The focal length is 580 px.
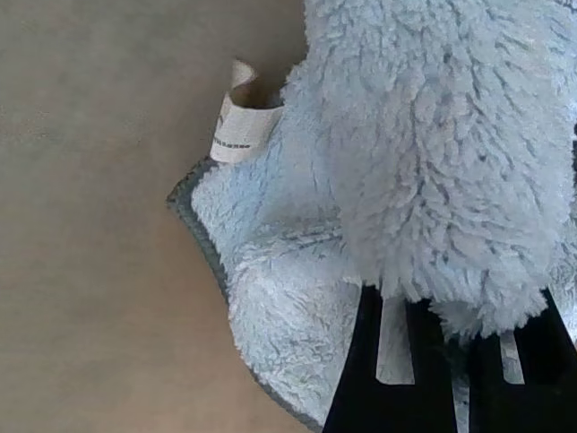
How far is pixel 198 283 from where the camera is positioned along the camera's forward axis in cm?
19.7

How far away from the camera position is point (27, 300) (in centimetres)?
18.8

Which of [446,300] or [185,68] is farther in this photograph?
[185,68]

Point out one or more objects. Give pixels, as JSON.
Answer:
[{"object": "cloth", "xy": [430, 137]}]

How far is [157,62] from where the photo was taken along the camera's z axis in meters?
0.194

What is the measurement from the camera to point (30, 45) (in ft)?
0.634

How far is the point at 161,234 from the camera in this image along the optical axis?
192 mm

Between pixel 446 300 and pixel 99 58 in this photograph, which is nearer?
pixel 446 300

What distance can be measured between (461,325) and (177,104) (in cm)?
12.9

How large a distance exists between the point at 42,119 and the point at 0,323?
0.202 ft

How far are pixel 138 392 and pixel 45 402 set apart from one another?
0.026 meters

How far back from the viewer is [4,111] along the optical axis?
189 millimetres

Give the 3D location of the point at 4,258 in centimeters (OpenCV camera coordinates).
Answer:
(-8.2, 1.3, 18.8)

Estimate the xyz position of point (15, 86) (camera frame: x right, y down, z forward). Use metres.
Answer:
(-0.079, -0.038, 0.190)

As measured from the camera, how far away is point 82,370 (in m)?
0.191

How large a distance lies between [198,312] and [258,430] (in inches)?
1.79

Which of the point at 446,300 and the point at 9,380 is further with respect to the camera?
the point at 9,380

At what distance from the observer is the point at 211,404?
199 millimetres
